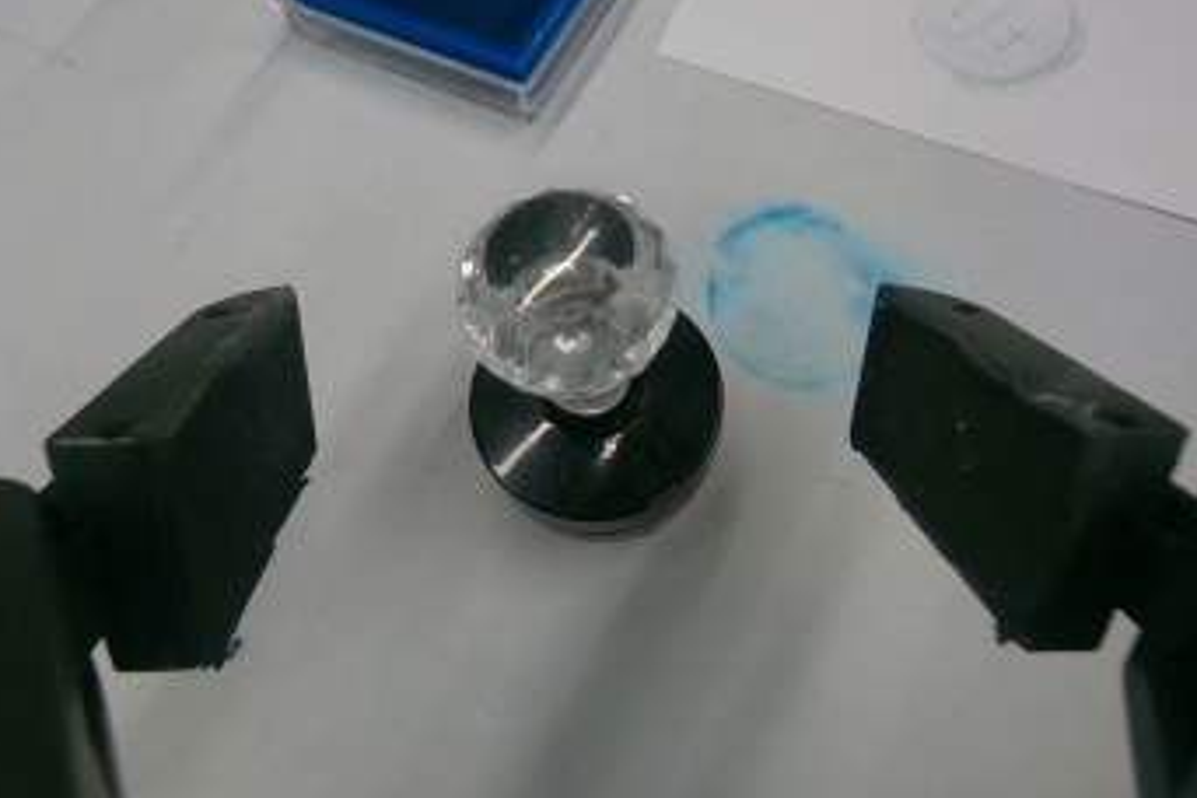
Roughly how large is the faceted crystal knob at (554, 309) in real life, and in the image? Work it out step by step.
True size ≈ 3.3 cm
Opposite edges: (504, 380), (630, 204)
Apparent size = √((630 - 504)² + (380 - 204)²) = 216 px
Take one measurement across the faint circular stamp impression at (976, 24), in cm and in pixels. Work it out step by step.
True size ≈ 4.0 cm
Opposite edges: (915, 24), (1076, 24)
Apparent size = 1076 - 915 = 161 px
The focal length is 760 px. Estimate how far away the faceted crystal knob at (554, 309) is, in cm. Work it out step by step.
Depth = focal length × true size / apparent size = 760 × 3.3 / 216 = 11.6 cm
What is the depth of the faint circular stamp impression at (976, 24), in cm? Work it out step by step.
Depth = focal length × true size / apparent size = 760 × 4.0 / 161 = 18.9 cm
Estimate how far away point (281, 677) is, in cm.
16.7
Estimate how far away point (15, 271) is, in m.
0.218
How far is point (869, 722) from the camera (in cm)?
15.0
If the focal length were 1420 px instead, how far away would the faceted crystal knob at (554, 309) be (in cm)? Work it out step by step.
Depth = focal length × true size / apparent size = 1420 × 3.3 / 216 = 21.7 cm
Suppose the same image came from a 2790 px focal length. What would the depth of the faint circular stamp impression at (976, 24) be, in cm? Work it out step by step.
Depth = focal length × true size / apparent size = 2790 × 4.0 / 161 = 69.3 cm
